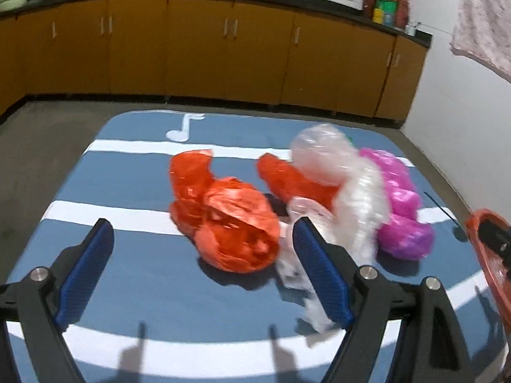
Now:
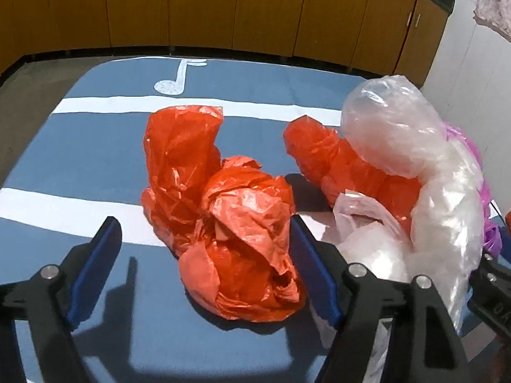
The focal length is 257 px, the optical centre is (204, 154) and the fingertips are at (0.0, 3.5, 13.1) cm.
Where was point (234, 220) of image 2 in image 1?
[223, 206]
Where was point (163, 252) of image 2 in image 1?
[182, 238]
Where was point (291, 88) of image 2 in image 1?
[269, 136]
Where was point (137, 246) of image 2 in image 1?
[163, 235]
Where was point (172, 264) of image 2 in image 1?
[189, 246]
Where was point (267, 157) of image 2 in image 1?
[247, 181]
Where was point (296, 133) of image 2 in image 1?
[262, 164]
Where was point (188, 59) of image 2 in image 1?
[189, 113]
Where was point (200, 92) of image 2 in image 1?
[201, 139]
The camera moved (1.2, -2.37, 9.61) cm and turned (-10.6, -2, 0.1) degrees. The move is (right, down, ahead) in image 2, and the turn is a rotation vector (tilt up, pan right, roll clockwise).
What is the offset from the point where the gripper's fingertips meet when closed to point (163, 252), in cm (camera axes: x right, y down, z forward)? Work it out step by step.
Same point in image 1: (182, 238)
Lens distortion: small
Corrected for the turn = (182, 238) rotated by (10.6, 2, -0.1) degrees = (192, 188)
Shift in y = 188 - 252 = -64 px
Pixels from centre = 188 - 154 = 34 px
Depth = (focal length * move down - pixels from centre * move ahead) / shift = (257 * (-2.37) - 34 * 9.61) / (-64) = (-609.09 - 326.74) / (-64) = -935.83 / (-64) = 14.6 cm
Right of the camera ≈ -2.5 cm
Down from the camera ≈ 5.9 cm
From the fingertips = (right, down, depth) - fingertips = (-2.5, 5.9, 14.6) - (0.0, 3.5, 13.1) = (-2.5, 2.4, 1.5) cm
Between the fingers? no
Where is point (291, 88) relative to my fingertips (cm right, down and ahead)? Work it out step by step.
Same point in image 1: (269, 136)
Lens distortion: too large to triangulate
Estimated depth ≈ 29.1 cm
Right of the camera ≈ 10.5 cm
Down from the camera ≈ -8.0 cm
From the fingertips = (right, down, depth) - fingertips = (10.5, -8.0, 29.1) - (0.0, 3.5, 13.1) = (10.5, -11.5, 16.0) cm
Between the fingers? no
